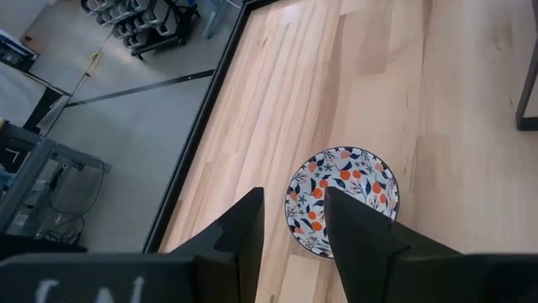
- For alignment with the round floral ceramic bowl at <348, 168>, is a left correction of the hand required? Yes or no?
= No
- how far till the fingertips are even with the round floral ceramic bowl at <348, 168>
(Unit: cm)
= 19.9
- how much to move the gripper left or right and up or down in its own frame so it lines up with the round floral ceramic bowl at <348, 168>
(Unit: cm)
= right 8.0, down 7.0
